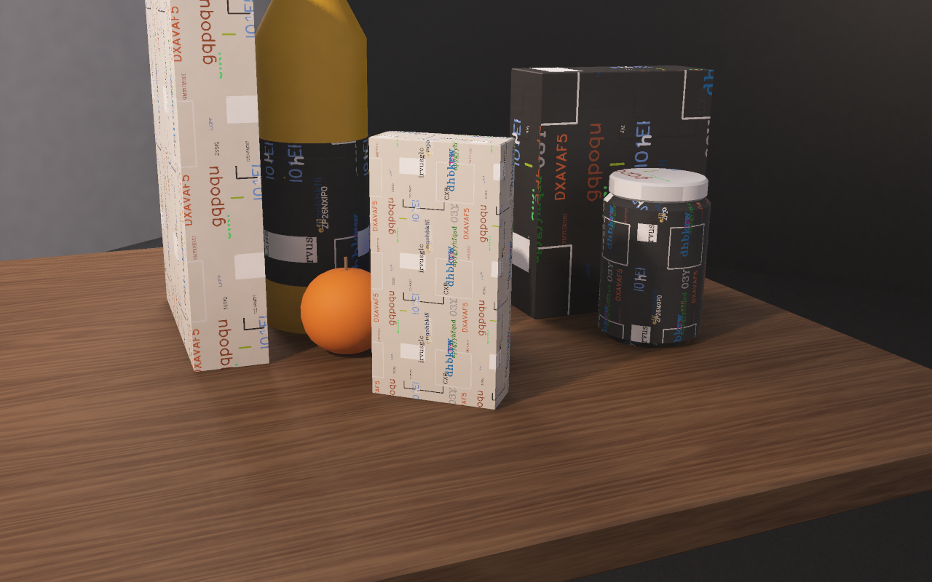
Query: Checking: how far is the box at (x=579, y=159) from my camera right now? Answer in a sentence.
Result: I'd say 84.7 centimetres.
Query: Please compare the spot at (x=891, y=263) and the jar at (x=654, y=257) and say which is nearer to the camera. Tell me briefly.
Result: Going with the jar at (x=654, y=257).
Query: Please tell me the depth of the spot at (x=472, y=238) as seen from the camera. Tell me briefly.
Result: 65.3 centimetres.
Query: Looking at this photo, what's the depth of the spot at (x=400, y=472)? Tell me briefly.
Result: Approximately 59.2 centimetres.
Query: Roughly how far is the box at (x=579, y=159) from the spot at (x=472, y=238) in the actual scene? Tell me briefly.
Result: Straight line: 22.7 centimetres.
